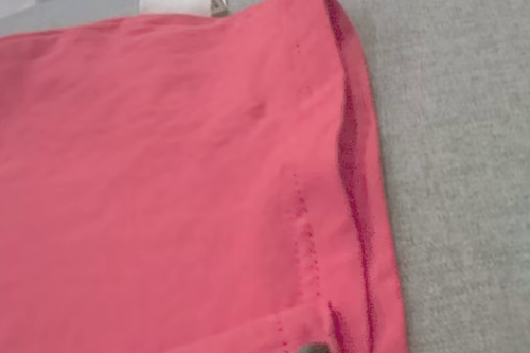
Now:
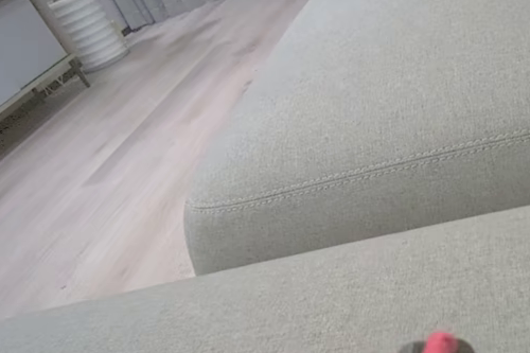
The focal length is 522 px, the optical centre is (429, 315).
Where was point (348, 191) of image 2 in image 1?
out of view
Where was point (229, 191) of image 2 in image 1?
out of view
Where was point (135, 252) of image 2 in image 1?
out of view
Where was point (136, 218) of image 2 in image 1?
out of view
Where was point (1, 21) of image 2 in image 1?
out of view
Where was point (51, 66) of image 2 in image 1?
out of view
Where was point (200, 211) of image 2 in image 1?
out of view
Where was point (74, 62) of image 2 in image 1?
out of view
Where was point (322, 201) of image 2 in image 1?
out of view
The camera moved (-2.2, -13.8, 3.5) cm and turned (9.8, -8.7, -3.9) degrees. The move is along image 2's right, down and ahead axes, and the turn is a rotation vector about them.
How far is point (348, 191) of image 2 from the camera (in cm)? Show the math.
Match in image 1: out of view, so can't triangulate
Depth ≈ 47.2 cm
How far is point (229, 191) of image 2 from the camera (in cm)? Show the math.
Match in image 1: out of view, so can't triangulate
Depth ≈ 50.6 cm
